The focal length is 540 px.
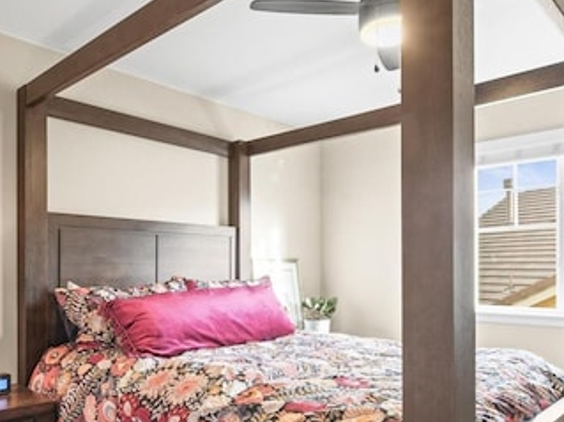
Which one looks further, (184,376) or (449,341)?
(184,376)

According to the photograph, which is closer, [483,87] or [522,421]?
[522,421]

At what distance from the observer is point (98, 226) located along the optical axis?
122 inches

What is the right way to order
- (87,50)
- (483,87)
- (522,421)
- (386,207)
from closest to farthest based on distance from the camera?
1. (522,421)
2. (87,50)
3. (483,87)
4. (386,207)

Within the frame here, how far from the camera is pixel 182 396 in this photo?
1.85 meters

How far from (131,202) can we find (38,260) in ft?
2.72

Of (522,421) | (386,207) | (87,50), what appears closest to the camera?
(522,421)

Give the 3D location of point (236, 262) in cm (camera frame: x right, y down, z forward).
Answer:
(-35, 39, 396)

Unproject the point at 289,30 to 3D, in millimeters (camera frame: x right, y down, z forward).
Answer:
(27, -950, 3016)

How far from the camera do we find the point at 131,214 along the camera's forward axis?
11.3 ft

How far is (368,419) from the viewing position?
1448 mm

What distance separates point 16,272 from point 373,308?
9.45 ft

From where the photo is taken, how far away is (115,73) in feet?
11.4

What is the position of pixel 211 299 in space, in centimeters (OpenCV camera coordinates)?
(-39, 49, 288)

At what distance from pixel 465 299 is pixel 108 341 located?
1.90 m

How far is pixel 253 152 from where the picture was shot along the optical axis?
4061 millimetres

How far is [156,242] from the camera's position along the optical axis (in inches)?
135

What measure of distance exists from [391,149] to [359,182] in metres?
0.39

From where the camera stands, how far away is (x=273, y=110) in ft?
14.5

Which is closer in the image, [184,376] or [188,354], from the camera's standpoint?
[184,376]

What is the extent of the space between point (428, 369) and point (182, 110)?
3055 mm

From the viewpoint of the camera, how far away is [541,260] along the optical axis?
3912 millimetres

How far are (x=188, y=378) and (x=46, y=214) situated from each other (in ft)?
4.69
